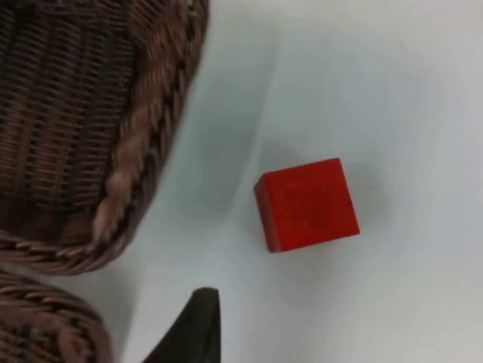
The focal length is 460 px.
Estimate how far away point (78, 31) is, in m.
0.314
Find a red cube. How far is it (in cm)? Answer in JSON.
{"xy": [309, 203], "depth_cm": 27.3}
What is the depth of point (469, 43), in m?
0.355
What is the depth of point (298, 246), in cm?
27.0
